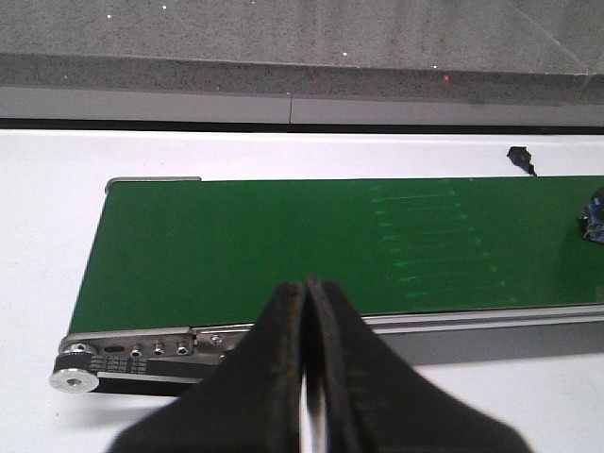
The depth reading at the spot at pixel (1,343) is 14.0 inches.
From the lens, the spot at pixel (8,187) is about 19.0 inches away.
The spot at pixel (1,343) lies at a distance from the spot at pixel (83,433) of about 4.1 inches.
